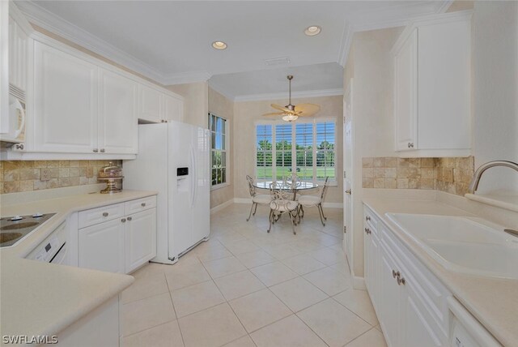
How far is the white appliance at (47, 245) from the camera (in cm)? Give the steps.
Edges: (26, 258), (65, 221)
Physical size ≈ 34.1 cm
Size in pixels = sqrt((65 - 26)^2 + (258 - 221)^2) = 54 px
Focal length ≈ 220 px
Distance from the camera = focal length * physical size / size in pixels = 220 * 34.1 / 54 = 138.9 cm
